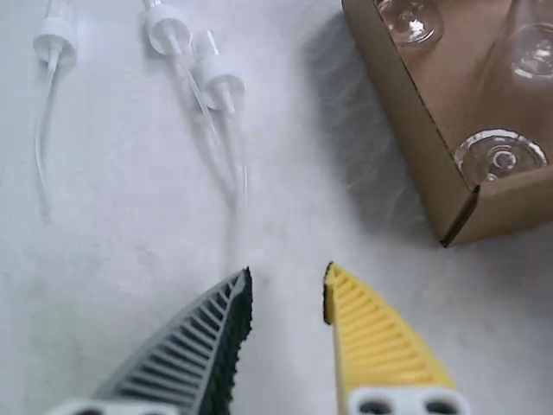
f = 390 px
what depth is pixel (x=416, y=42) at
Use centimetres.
20.2 centimetres

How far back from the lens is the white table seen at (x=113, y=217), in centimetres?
19.3 centimetres

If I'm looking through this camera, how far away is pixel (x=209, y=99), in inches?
8.1 inches

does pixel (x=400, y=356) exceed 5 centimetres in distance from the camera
yes

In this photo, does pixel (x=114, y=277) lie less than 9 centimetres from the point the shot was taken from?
no

